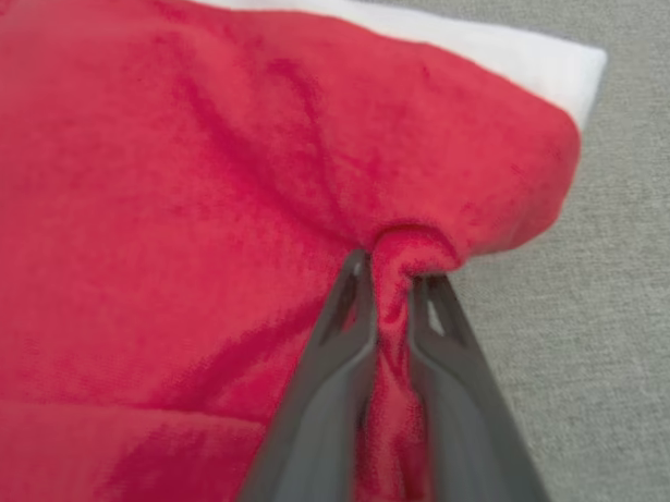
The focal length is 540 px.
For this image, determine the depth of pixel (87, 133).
roughly 5.5 in
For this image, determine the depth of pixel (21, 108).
roughly 5.5 in
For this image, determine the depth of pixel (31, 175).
roughly 5.4 in
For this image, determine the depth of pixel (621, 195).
roughly 6.4 in
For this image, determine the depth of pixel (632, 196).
roughly 6.4 in
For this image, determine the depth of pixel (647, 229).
roughly 6.2 in
